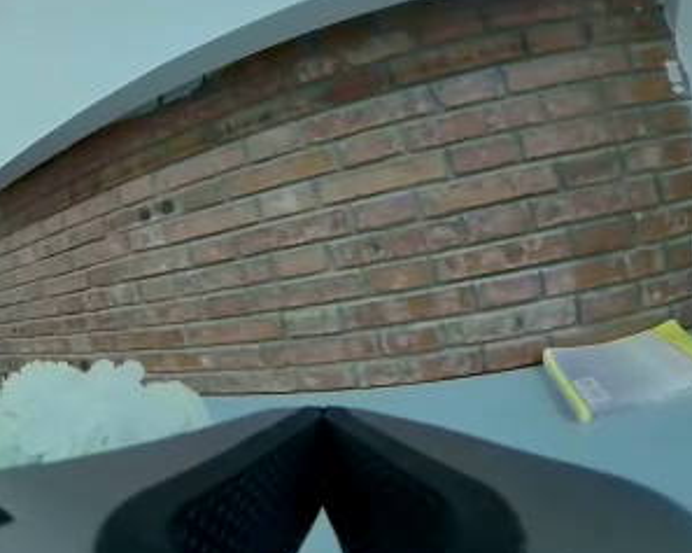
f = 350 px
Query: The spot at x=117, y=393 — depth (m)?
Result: ~0.131 meters.
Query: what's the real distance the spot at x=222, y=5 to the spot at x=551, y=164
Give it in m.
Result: ~0.610 meters.
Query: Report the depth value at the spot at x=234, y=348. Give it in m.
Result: ~0.733 meters.
